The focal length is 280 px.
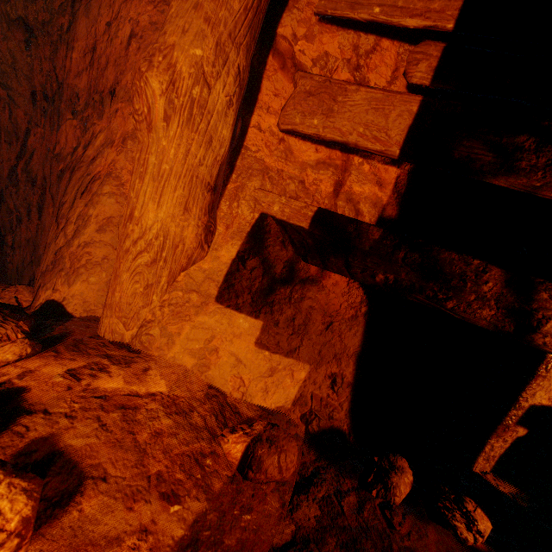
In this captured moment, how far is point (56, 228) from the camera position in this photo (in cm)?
171

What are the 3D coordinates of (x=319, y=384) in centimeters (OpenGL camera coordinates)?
(22, -54, -137)

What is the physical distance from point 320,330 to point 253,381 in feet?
1.29

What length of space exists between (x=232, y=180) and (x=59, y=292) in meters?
1.13

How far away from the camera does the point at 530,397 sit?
145cm

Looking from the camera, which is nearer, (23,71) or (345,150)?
(345,150)

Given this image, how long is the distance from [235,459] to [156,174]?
41.4 inches

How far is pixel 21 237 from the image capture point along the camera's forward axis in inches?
97.8

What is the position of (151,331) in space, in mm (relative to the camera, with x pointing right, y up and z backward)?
(-529, -236, -1172)

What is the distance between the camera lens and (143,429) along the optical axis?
2.69 ft

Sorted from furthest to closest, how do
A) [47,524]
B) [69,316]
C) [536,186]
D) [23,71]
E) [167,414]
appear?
[23,71] > [69,316] > [536,186] > [167,414] > [47,524]

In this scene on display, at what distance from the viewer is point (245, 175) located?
1296 mm

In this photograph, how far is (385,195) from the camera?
135cm

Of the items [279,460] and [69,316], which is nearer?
[279,460]

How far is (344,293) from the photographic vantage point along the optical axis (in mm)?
1359

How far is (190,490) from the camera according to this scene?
773mm

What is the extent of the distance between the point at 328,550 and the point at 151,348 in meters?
0.93

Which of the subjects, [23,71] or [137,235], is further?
[23,71]

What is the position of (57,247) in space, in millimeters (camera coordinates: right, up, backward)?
(-1283, 170, -1620)

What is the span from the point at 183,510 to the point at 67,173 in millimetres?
2130

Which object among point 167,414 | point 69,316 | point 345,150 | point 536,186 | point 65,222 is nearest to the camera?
point 167,414

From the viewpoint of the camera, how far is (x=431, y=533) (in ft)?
3.49

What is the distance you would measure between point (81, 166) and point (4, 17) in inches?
63.9
